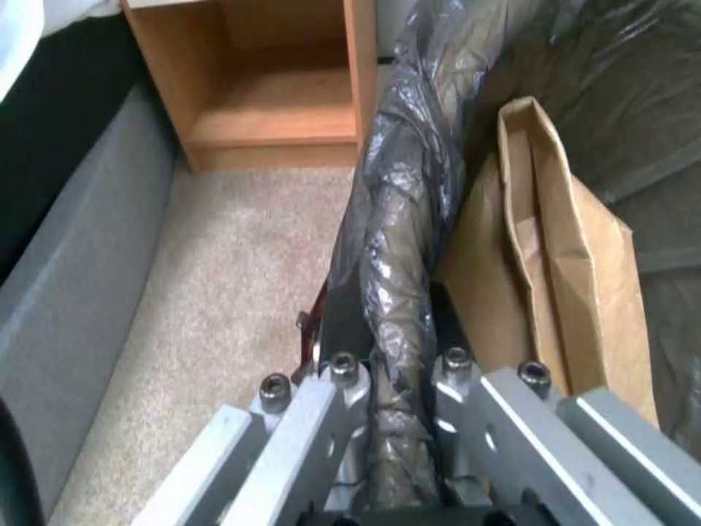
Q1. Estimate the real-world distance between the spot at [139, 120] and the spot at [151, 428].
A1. 0.419 m

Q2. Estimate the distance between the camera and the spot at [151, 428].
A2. 0.547 m

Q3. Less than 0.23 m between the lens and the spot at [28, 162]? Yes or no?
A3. no

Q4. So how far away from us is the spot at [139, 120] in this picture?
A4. 0.673 m

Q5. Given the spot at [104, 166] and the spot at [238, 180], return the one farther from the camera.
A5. the spot at [238, 180]

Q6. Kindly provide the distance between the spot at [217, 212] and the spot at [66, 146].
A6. 0.263 m

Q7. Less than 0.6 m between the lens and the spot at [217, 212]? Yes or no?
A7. no

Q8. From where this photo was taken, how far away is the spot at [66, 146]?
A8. 0.533 m

